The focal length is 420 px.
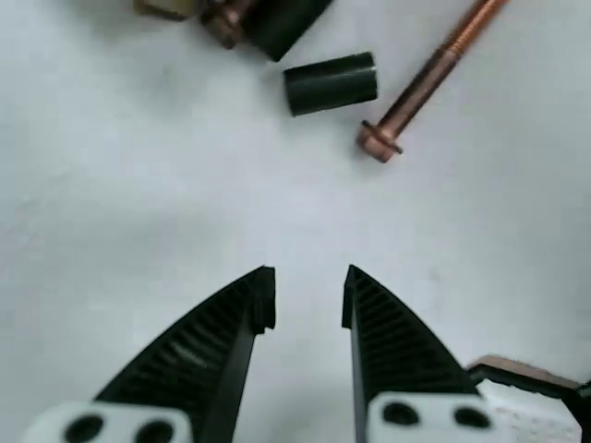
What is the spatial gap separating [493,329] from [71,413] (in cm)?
20.4

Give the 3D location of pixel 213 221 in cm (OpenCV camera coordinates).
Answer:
(-3.8, 0.0, 19.4)

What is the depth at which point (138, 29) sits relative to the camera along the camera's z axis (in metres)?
0.17

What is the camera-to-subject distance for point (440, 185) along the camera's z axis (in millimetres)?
187

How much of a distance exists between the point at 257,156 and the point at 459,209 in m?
0.10

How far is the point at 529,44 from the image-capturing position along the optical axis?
0.17m

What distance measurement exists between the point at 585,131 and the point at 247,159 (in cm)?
14.6

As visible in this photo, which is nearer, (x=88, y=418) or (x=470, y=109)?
(x=88, y=418)

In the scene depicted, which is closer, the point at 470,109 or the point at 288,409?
the point at 470,109

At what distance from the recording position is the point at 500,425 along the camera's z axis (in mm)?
71

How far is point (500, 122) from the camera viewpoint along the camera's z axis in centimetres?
17.7

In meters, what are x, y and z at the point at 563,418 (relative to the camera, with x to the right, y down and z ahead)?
(0.138, 0.101, 0.213)

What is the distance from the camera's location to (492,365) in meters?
0.22

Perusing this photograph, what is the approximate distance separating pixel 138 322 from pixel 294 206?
10.2 centimetres

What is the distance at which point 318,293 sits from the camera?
0.21 metres

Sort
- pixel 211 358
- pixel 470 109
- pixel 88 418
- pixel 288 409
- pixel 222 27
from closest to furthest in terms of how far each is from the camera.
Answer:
pixel 88 418 → pixel 211 358 → pixel 222 27 → pixel 470 109 → pixel 288 409

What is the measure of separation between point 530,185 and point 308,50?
0.11m

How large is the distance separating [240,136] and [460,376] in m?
0.13

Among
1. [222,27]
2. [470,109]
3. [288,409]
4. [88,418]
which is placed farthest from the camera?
[288,409]

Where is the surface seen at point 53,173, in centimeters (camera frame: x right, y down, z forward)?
(-10.8, -2.1, 18.6)

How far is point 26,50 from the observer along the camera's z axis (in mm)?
168

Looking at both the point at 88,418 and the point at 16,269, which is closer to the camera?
the point at 88,418

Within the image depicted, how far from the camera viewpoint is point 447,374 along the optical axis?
86 mm
